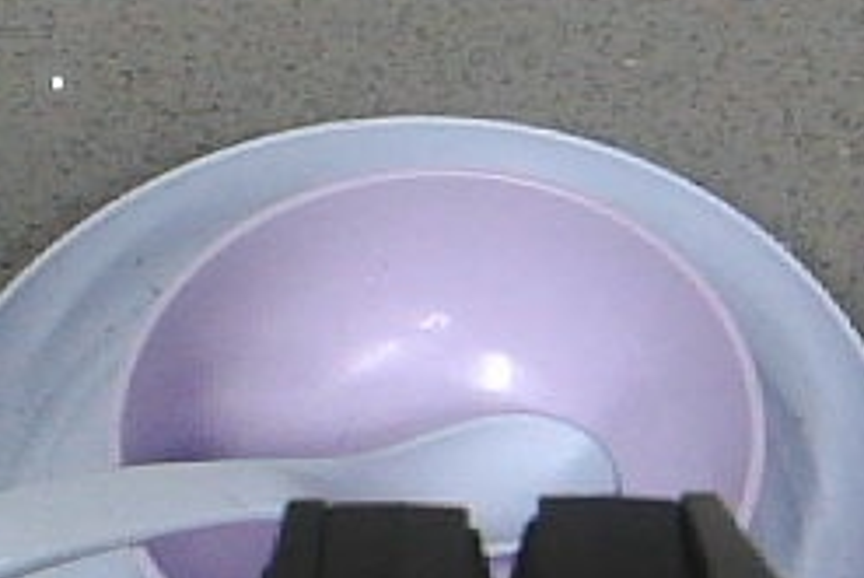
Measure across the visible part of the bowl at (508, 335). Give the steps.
Physical size ≈ 12.6 cm
Edges: (159, 302), (751, 359)
Size in pixels = √((751 - 159)² + (359 - 302)²) = 595 px
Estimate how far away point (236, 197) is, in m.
0.44
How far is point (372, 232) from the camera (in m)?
0.40
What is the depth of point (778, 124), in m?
0.50
